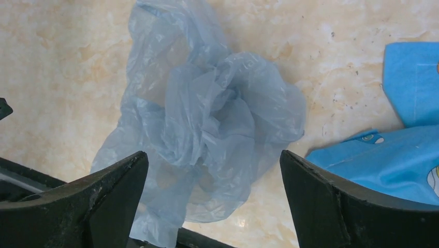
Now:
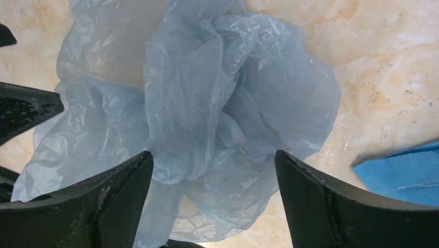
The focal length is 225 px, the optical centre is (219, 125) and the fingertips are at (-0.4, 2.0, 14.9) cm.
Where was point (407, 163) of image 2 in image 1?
[338, 149]
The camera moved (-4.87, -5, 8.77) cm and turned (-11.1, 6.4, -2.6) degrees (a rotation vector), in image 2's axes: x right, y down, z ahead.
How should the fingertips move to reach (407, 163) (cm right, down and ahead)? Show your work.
Match in image 1: (338, 149)
Lens distortion: small
With the camera's turn undone = (338, 149) rotated by (11.1, -6.4, 2.6) degrees = (307, 110)
Parallax in x = 307 - 407 = -100 px
Pixels from centre = 307 - 219 = 88 px
Depth = (focal length * move right - pixels from centre * move ahead) / parallax = (225 * (-4.87) - 88 * 8.77) / (-100) = (-1095.75 - 771.76) / (-100) = -1867.51 / (-100) = 18.7 cm
Right of the camera ~ 15.9 cm
Down from the camera ~ 3.2 cm
Offset = (right, down, depth) - fingertips = (15.9, 3.2, 18.7) - (-0.4, 2.0, 14.9) = (16.3, 1.2, 3.8) cm
Between the fingers? no
